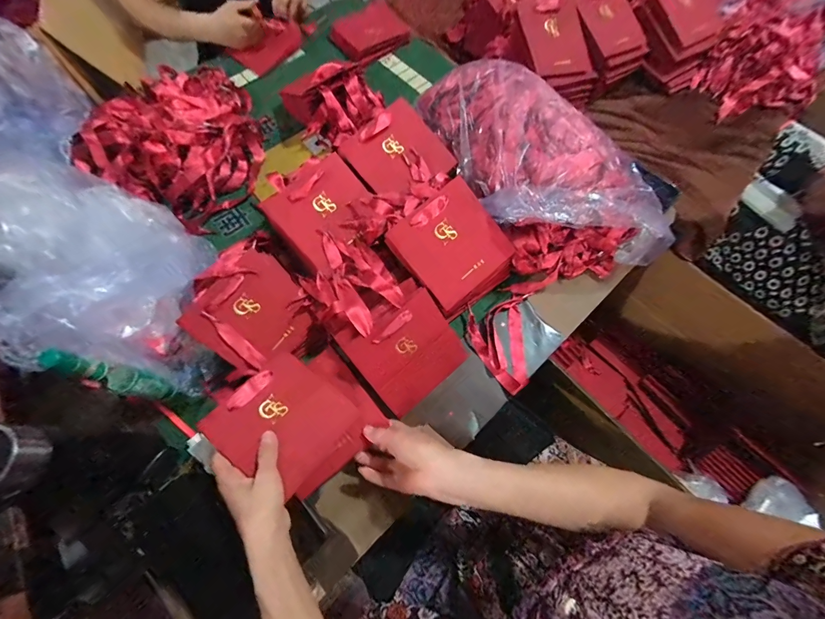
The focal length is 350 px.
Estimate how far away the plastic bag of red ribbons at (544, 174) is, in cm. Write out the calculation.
Opposite edges: (452, 69), (647, 264)
Actual size ≈ 45.1 cm
Apparent size = √((647 - 452)² + (264 - 69)²) = 276 px
Depth = focal length · actual size / apparent size = 350 · 45.1 / 276 = 57.2 cm
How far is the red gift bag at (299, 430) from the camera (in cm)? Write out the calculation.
Opposite edges: (237, 469), (336, 385)
Actual size ≈ 16.3 cm
Apparent size = √((336 - 237)² + (469 - 385)²) = 130 px
Depth = focal length · actual size / apparent size = 350 · 16.3 / 130 = 43.9 cm
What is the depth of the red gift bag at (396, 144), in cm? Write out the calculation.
Opposite edges: (392, 102), (450, 174)
Actual size ≈ 14.5 cm
Apparent size = √((450 - 392)² + (174 - 102)²) = 92 px
Depth = focal length · actual size / apparent size = 350 · 14.5 / 92 = 55.2 cm
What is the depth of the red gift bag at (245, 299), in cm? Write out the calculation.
Opposite edges: (215, 263), (301, 350)
Actual size ≈ 17.3 cm
Apparent size = √((301 - 215)² + (350 - 263)²) = 122 px
Depth = focal length · actual size / apparent size = 350 · 17.3 / 122 = 49.6 cm
